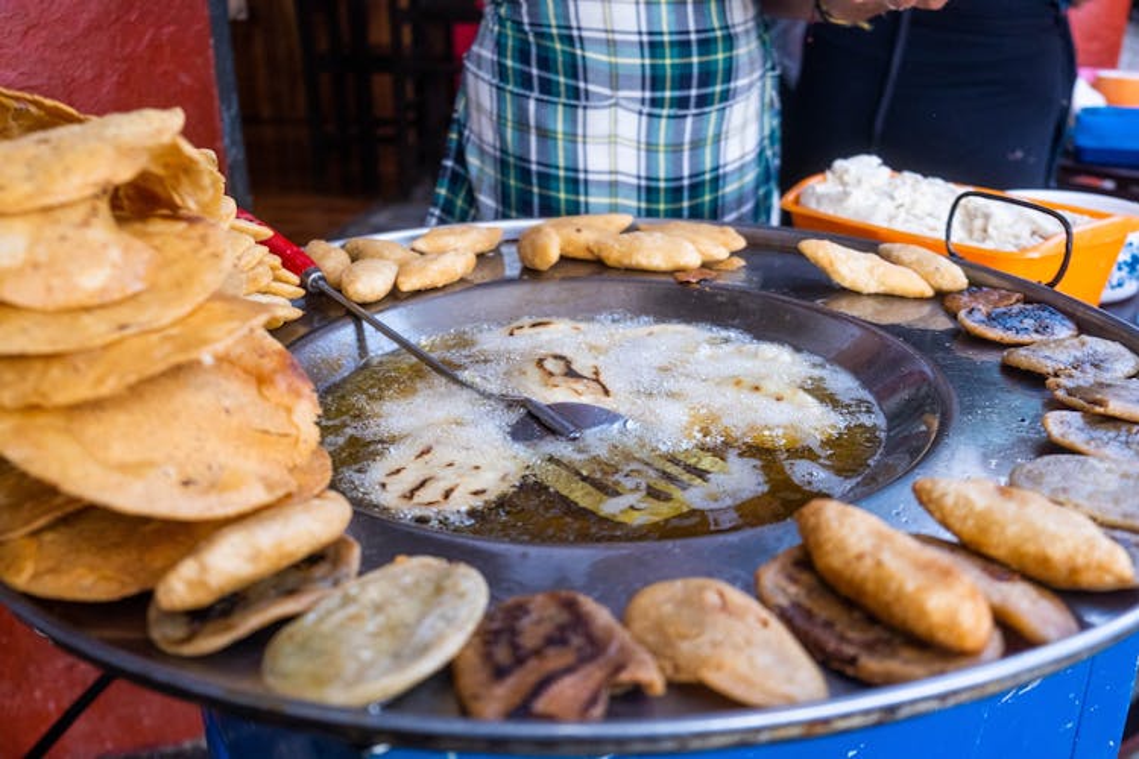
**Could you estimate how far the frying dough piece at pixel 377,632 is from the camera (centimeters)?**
79.8 cm

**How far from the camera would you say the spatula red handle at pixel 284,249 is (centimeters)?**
125.0 cm

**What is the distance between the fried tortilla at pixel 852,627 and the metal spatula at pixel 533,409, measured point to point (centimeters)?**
38.2 cm

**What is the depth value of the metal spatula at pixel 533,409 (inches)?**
44.4 in

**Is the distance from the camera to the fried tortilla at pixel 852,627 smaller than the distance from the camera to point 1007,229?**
yes

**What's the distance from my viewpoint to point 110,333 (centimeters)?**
81.2 cm

